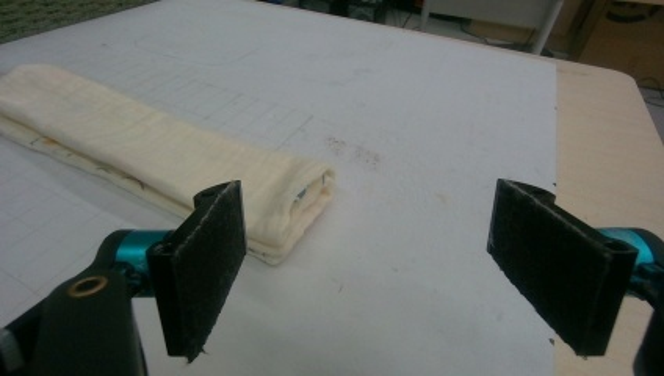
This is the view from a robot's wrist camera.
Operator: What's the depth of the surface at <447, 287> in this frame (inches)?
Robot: 7.1
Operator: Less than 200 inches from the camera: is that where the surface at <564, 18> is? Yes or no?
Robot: yes
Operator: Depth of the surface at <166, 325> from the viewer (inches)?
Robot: 2.7
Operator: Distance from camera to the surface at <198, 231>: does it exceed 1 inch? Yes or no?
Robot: yes
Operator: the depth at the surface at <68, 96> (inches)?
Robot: 10.9
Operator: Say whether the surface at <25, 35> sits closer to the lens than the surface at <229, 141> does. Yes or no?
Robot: no
